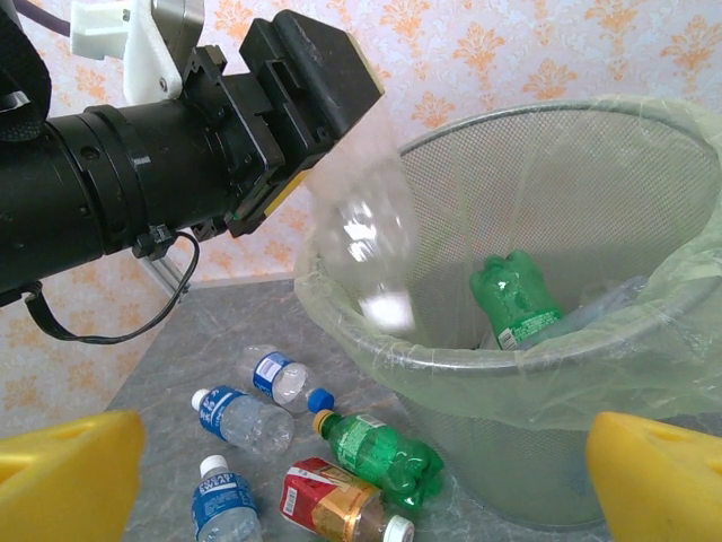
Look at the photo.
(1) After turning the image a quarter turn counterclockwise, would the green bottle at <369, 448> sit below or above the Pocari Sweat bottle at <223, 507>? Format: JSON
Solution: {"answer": "above"}
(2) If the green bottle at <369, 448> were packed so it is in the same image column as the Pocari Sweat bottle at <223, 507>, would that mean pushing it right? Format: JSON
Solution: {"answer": "no"}
